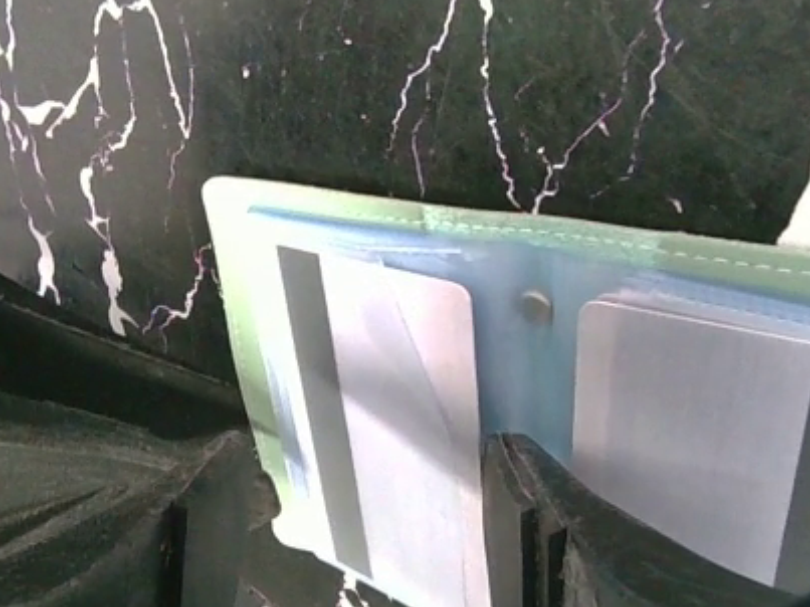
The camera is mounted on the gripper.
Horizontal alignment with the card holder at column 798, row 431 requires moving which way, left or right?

Confirmed: right.

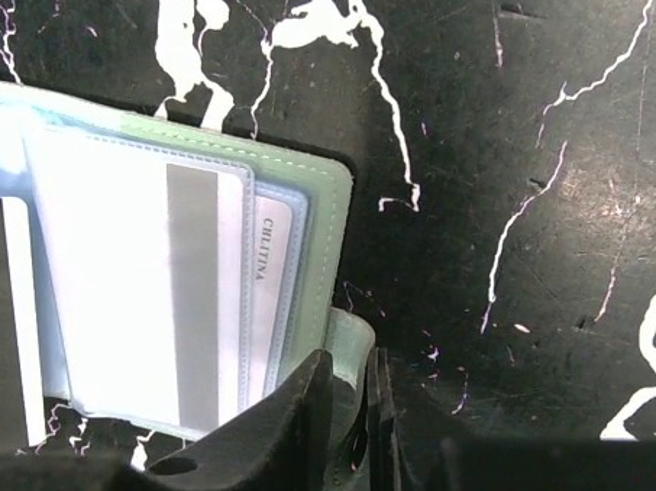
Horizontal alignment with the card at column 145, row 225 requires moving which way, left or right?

Confirmed: left.

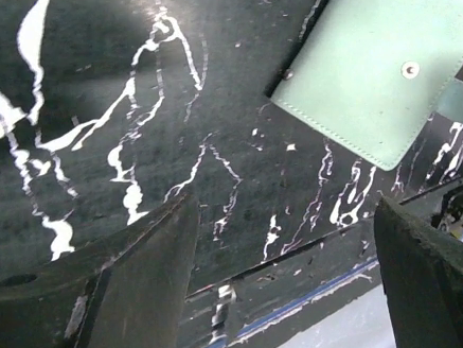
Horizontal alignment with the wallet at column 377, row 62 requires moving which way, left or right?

Confirmed: right.

